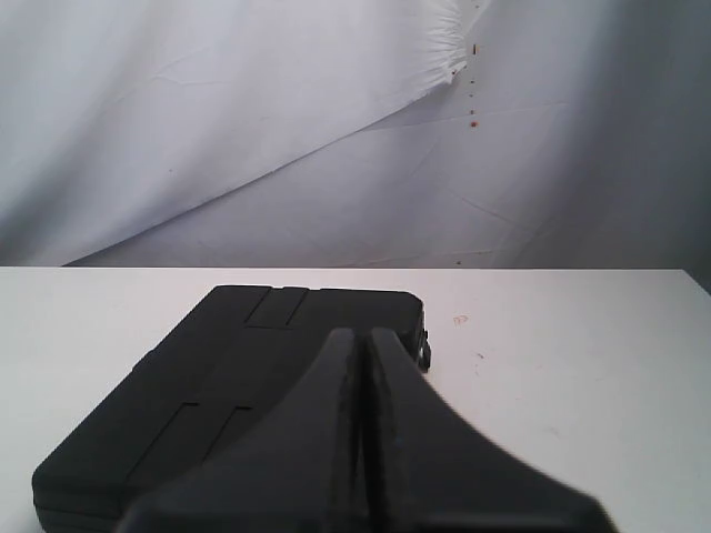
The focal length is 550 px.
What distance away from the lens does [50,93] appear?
933 mm

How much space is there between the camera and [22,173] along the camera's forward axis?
1.004 meters

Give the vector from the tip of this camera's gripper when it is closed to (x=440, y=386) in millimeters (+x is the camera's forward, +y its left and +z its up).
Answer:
(365, -74, -93)

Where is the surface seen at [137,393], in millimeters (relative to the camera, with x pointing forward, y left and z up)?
(405, 159, -110)

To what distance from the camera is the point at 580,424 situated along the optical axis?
43.5 cm

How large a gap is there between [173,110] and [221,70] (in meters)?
0.111

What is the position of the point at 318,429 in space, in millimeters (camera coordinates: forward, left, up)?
(76, 5, -25)

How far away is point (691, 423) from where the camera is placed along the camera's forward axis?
433 millimetres

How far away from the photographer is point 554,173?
0.951 m

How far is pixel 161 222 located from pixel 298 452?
1.040 metres

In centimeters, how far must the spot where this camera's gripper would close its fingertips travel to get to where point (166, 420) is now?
29.8

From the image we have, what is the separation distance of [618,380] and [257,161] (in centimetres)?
68.5

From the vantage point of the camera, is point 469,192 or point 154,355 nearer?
point 154,355

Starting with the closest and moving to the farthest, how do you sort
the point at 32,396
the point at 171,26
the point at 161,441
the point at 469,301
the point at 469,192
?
the point at 161,441
the point at 32,396
the point at 469,301
the point at 171,26
the point at 469,192

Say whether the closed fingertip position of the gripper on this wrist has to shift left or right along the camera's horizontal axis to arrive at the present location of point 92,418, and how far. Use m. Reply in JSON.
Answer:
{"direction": "left", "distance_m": 0.183}

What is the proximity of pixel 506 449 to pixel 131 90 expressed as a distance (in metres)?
0.818

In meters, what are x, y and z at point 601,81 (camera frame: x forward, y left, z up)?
(0.879, -0.393, 0.259)

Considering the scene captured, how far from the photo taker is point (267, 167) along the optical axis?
97.3 cm

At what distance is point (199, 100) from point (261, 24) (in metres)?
0.164

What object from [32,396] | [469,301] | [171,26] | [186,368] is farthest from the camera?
[171,26]

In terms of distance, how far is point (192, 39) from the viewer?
0.885 m

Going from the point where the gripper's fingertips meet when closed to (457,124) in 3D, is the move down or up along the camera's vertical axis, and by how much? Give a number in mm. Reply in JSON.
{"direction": "up", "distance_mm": 236}

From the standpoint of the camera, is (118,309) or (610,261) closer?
(118,309)

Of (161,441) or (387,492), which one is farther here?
(161,441)

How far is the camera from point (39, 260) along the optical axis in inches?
43.37

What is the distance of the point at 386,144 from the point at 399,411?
89.4 centimetres

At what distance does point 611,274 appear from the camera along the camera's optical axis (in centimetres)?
68.3
